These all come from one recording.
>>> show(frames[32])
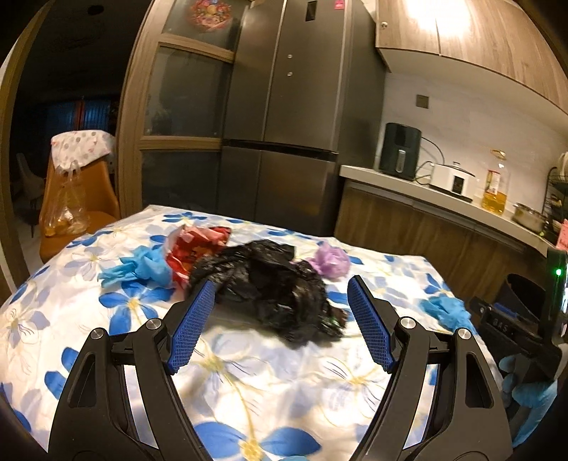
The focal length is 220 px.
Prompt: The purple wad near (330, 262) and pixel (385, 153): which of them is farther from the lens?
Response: pixel (385, 153)

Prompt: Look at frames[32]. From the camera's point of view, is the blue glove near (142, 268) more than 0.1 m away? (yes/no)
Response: yes

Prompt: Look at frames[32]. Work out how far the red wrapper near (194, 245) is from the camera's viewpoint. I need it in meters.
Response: 0.220

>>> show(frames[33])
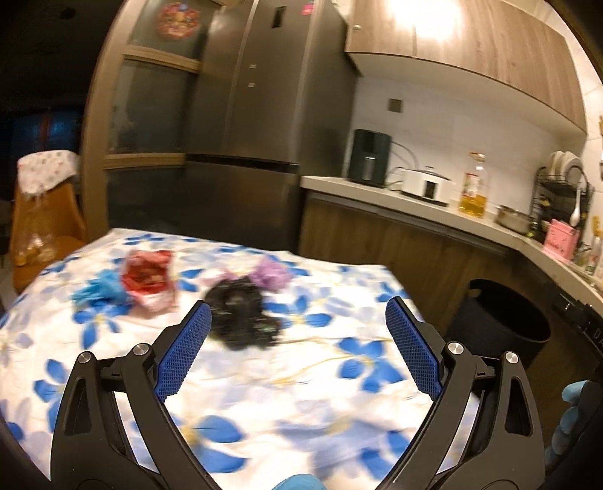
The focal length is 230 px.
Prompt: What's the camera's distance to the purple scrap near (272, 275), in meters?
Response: 0.368

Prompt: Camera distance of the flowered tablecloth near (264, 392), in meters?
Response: 0.192

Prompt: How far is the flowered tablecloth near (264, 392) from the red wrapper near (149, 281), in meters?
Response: 0.193

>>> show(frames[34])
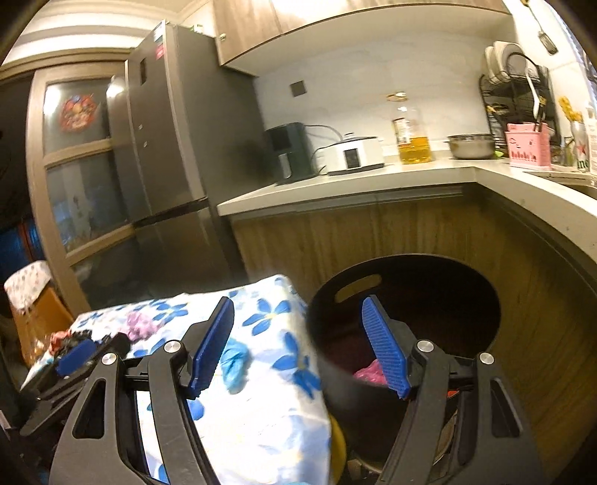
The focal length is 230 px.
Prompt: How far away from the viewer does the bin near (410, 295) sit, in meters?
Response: 0.320

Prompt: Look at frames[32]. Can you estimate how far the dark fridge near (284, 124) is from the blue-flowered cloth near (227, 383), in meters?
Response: 0.941

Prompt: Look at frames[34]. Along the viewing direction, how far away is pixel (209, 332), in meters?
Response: 0.086

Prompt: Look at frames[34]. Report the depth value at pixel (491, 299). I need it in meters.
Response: 0.180

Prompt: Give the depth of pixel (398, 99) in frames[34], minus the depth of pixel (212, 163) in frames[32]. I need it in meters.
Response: -0.453

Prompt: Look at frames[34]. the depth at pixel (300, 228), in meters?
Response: 0.843

